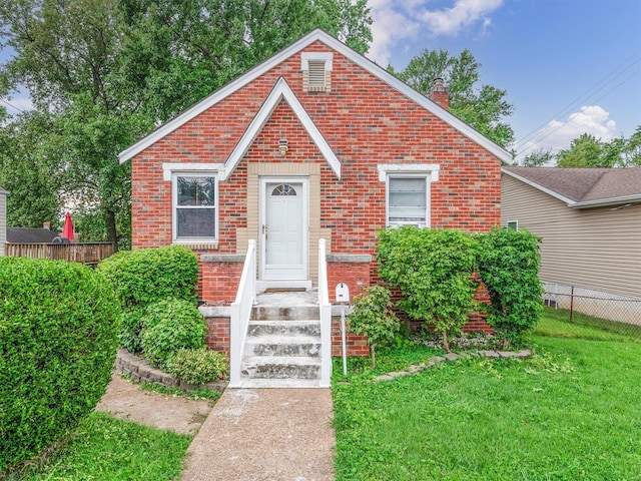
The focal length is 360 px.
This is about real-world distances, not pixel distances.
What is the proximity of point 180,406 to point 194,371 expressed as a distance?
50cm

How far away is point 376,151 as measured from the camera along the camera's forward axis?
26.3 feet

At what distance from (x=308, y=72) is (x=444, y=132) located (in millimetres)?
3345

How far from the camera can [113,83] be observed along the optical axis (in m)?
18.1

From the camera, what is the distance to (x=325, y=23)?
58.0 feet

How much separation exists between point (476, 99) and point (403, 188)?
29.8 metres

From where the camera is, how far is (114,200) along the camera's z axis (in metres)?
18.3

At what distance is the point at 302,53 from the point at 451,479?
824 centimetres

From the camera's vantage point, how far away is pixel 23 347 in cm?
286

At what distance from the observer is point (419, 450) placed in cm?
333

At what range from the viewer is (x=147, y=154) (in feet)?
26.2

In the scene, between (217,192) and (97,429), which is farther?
(217,192)

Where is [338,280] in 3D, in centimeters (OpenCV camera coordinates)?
(29, 66, 602)

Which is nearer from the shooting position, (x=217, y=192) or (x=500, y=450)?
(x=500, y=450)

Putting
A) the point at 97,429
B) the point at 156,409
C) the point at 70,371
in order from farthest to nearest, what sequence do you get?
the point at 156,409 > the point at 97,429 > the point at 70,371

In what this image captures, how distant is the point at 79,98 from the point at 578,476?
21.0 m

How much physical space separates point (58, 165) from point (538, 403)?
2184cm

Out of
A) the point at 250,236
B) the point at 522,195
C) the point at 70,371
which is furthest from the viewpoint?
the point at 522,195

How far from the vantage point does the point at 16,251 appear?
14094 mm

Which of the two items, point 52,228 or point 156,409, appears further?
point 52,228

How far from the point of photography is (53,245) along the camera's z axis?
1505 cm

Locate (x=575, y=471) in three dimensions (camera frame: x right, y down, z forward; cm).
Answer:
(215, 195, 304)

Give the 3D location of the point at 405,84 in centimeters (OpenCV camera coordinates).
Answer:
(189, -348, 803)
